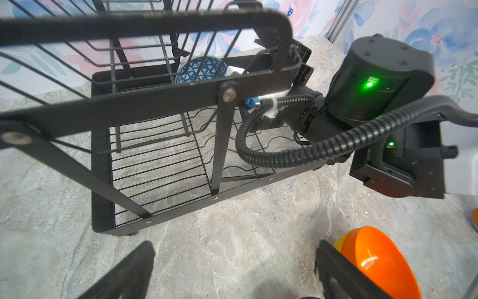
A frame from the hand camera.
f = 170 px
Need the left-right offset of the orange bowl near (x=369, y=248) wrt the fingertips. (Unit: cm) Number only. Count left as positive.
-21.4
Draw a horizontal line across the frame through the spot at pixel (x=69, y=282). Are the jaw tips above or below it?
above
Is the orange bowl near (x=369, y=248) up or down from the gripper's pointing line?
down
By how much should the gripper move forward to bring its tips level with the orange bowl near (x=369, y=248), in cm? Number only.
10.9
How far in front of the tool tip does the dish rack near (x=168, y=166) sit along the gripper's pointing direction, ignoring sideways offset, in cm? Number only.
21.8
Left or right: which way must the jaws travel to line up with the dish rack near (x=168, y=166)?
left
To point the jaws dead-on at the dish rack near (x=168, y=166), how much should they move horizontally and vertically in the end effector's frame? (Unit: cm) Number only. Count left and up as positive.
[12.5, -7.8]
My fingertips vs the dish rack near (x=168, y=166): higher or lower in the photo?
lower
